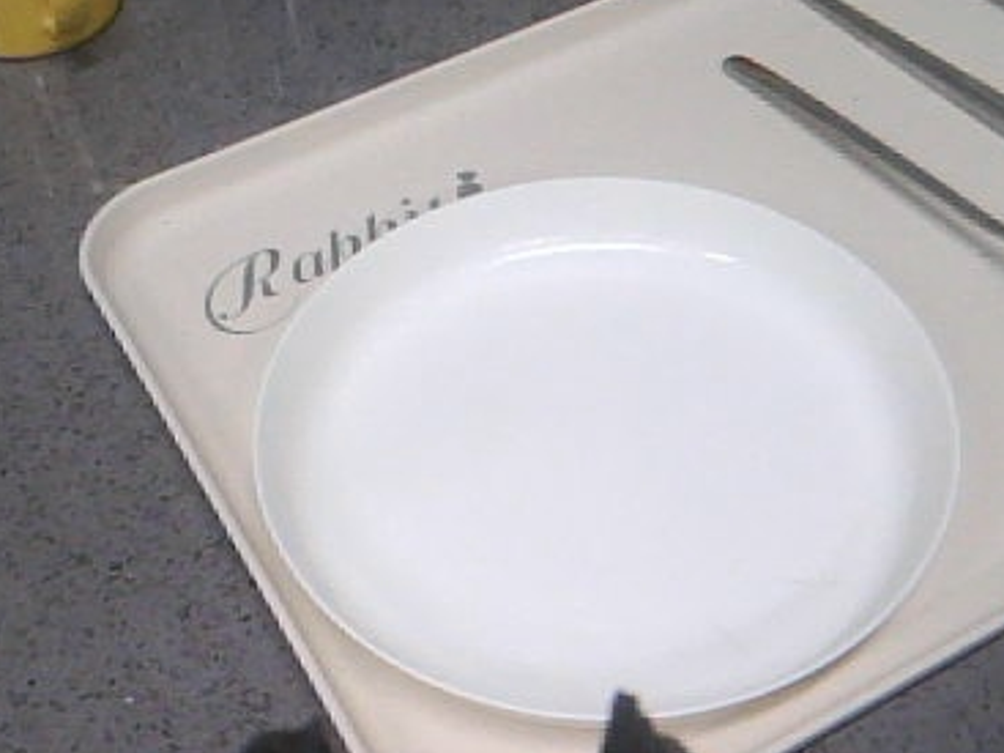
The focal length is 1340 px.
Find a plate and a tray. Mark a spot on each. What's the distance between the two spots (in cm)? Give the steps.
Plate: pixel (603, 436), depth ≈ 37.4 cm
Tray: pixel (201, 258), depth ≈ 42.8 cm
Offset across the image ≈ 13.7 cm
Depth offset = 42.8 - 37.4 = 5.4 cm
Distance = sqrt(offset across the image^2 + depth offset^2) = sqrt(13.7^2 + 5.4^2) = 14.7 cm
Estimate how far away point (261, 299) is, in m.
0.416
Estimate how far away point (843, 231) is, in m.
0.417
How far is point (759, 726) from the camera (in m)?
0.316
